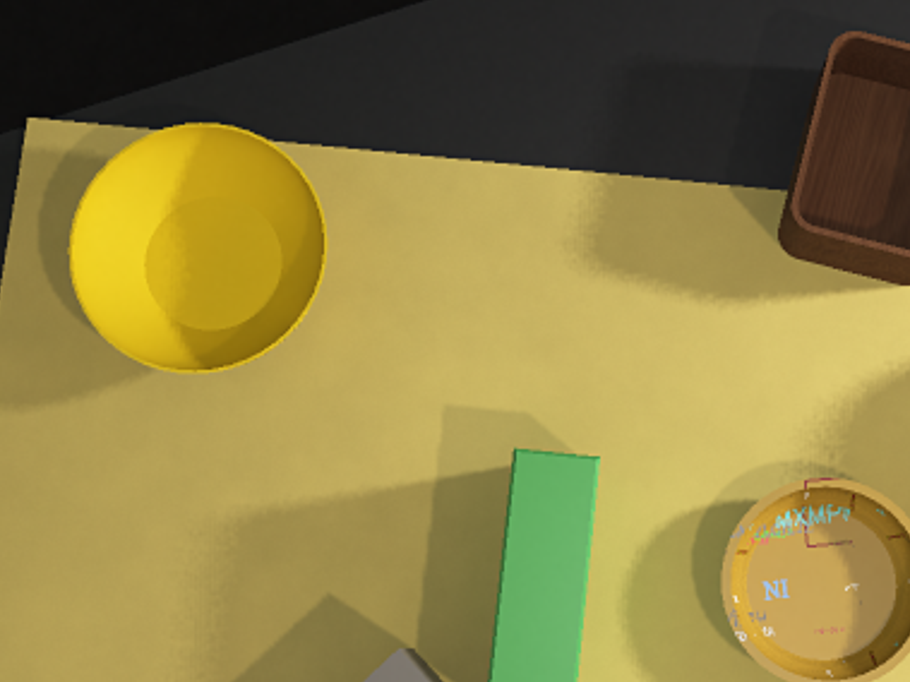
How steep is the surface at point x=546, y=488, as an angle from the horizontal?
About 0°
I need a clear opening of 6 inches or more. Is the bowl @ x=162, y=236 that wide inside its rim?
No
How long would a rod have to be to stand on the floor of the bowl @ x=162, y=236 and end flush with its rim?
About 1 inch
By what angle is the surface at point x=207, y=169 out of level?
About 41°
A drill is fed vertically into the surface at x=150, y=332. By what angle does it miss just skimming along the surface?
About 48°
